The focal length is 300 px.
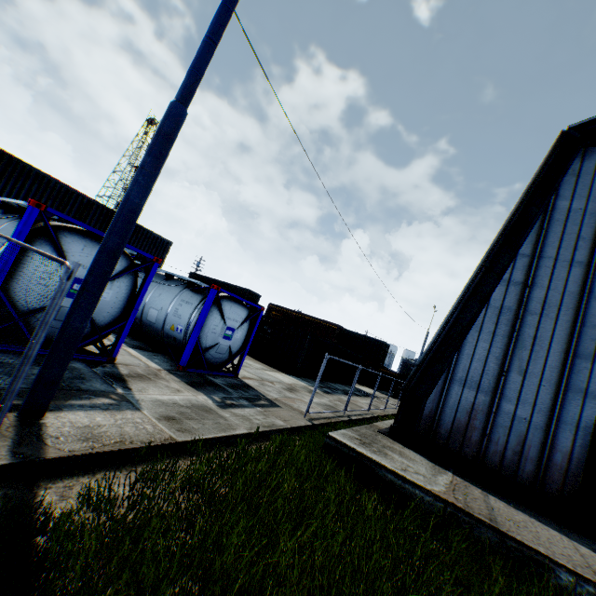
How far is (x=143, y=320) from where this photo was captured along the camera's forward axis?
11695 mm

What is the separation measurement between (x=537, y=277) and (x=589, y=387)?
3.17 m

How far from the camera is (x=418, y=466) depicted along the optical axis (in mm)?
7199

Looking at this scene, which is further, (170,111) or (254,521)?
(170,111)

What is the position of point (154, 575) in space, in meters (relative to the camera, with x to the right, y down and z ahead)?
(-1.20, 2.31, 2.48)

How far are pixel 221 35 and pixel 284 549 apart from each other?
24.3 ft

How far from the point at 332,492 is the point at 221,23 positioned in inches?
318

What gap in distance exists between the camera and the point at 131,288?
805cm

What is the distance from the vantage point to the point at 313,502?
4227 mm

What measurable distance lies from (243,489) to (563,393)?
8.65 meters

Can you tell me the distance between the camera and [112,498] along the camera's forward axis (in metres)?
3.33

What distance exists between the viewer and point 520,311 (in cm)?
884

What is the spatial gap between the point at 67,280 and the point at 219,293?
6.92m

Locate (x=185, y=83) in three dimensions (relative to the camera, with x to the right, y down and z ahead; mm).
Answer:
(-1797, -3438, 4773)

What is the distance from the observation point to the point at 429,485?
605 centimetres

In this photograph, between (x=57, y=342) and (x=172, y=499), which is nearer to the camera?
(x=172, y=499)

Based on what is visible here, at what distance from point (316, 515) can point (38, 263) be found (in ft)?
23.4

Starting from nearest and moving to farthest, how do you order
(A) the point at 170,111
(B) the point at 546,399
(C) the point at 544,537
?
(A) the point at 170,111, (C) the point at 544,537, (B) the point at 546,399

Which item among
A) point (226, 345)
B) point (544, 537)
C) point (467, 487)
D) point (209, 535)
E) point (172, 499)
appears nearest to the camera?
point (209, 535)

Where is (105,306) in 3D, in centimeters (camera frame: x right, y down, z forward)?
(-483, 22, 748)

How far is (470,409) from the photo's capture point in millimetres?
8695

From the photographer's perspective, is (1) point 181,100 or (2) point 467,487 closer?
(1) point 181,100

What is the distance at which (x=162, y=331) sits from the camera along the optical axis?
11.0 meters
